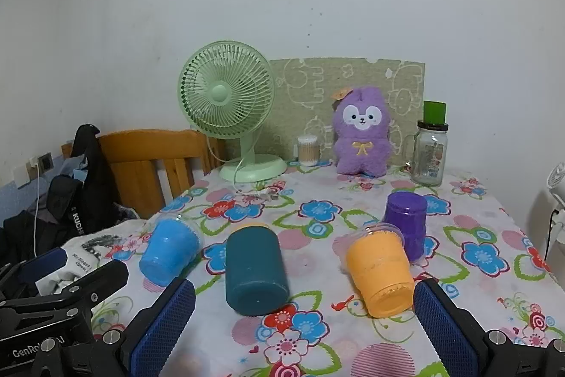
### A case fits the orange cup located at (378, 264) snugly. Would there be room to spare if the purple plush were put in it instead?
No

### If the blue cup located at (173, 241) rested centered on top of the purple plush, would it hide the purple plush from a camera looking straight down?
No

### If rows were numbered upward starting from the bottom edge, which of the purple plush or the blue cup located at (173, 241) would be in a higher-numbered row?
The purple plush

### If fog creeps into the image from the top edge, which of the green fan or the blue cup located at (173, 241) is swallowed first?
The green fan

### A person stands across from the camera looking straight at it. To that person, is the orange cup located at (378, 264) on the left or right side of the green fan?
Left

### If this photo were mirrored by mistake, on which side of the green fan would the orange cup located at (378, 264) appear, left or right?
Left

